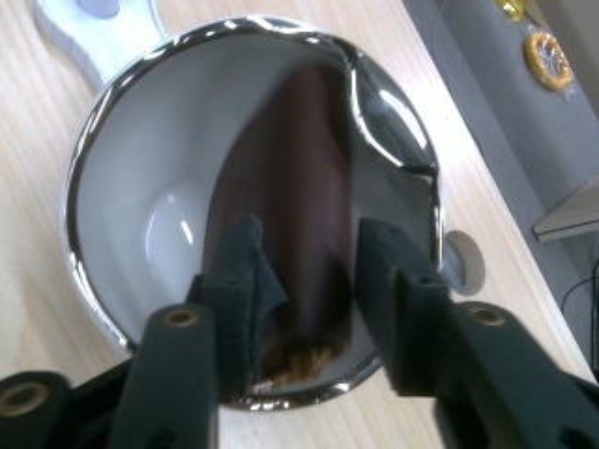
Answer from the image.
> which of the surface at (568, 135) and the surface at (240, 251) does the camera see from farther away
The surface at (568, 135).
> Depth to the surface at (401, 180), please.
0.110 m.
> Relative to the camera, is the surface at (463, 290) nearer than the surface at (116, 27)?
No.
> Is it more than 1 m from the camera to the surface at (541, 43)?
Yes.
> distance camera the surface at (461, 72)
1.613 m.
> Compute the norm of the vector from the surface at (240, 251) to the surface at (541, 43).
2.334 m.
